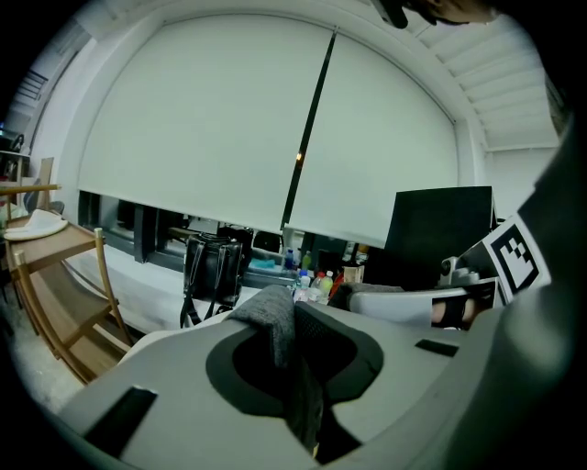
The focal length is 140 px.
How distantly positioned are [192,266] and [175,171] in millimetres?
454

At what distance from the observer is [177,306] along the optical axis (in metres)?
0.446

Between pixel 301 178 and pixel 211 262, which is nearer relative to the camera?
pixel 211 262

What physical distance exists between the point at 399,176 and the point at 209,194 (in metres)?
1.084

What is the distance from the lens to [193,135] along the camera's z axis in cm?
48.6

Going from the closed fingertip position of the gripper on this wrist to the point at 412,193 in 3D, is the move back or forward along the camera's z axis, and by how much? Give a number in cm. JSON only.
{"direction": "forward", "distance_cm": 28.3}

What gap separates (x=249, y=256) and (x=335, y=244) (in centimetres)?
76.2

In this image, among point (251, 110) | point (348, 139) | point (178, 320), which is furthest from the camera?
point (348, 139)

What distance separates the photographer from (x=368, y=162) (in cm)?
66.7

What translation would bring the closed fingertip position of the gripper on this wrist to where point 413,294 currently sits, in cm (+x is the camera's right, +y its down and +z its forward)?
(8.8, -0.5, -2.4)

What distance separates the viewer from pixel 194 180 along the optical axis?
530 mm

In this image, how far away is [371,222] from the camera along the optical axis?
0.728 metres

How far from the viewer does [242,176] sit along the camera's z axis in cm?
56.9

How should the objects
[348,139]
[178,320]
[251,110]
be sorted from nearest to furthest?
[178,320] < [251,110] < [348,139]

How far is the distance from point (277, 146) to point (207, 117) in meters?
0.384

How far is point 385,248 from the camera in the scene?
483 millimetres

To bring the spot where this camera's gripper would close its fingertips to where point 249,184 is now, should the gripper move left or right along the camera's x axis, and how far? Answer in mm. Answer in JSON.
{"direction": "left", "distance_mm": 203}

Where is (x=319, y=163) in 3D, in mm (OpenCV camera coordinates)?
(126, -346, 623)

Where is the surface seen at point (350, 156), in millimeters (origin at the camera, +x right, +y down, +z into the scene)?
(301, -414, 643)

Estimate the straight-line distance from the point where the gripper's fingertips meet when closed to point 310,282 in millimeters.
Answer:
634

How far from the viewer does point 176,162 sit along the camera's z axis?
0.494 m

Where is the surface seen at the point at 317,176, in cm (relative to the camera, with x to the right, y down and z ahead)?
(11.6, -28.1, 63.2)

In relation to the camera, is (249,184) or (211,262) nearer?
(211,262)

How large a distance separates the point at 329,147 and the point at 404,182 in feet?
1.875

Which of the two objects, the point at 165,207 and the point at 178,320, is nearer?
the point at 178,320

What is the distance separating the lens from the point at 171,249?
78.9 centimetres

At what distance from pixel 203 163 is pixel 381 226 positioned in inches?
39.25
